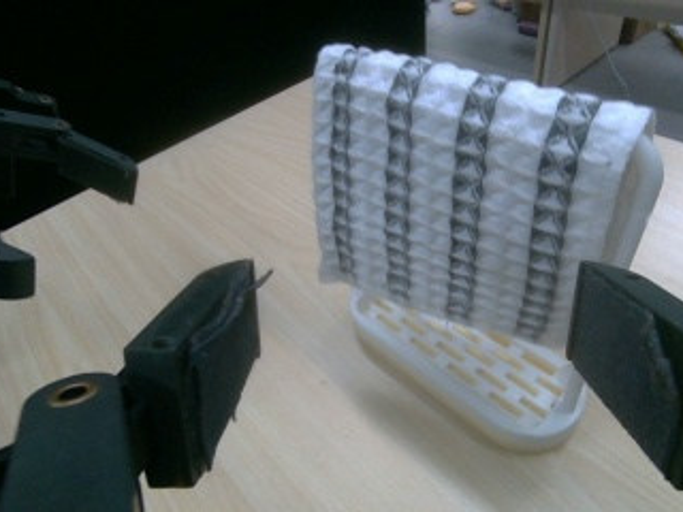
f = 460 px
the surface at column 532, row 173–the cloth seen at column 474, row 203 distance (millimetres): 29
the cloth seen at column 474, row 203 distance from lens (millimetres): 182
the surface at column 551, row 453-the surface at column 214, row 212 closer to camera: surface at column 551, row 453
Distance (the surface at column 370, row 306, the surface at column 144, row 282) (millimetres): 207
the surface at column 144, row 282 depth value (millimetres): 411
